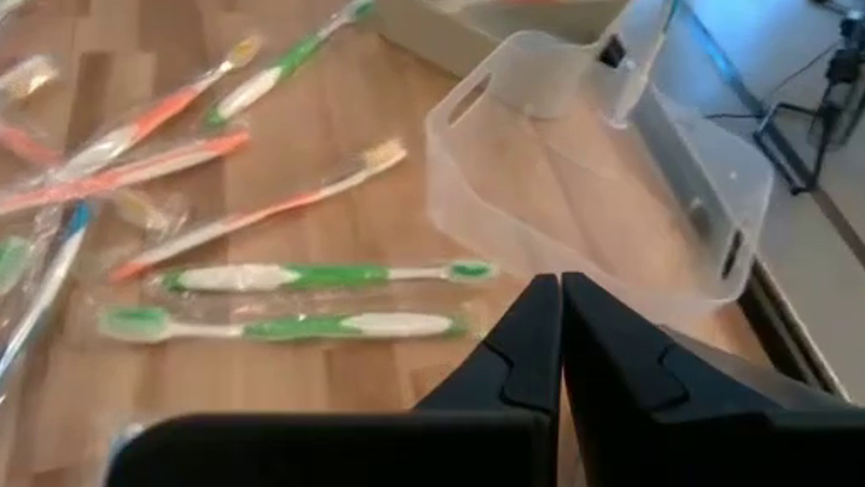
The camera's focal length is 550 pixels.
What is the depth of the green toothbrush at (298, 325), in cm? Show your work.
Real size ≈ 18.5 cm
Endpoints: (99, 325), (460, 325)
Apparent size = 460 − 99 = 361 px
Distance = focal length × real size ÷ apparent size = 550 × 18.5 ÷ 361 = 28.2 cm
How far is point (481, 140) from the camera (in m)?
0.421
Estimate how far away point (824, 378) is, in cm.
34.7
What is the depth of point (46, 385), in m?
0.256
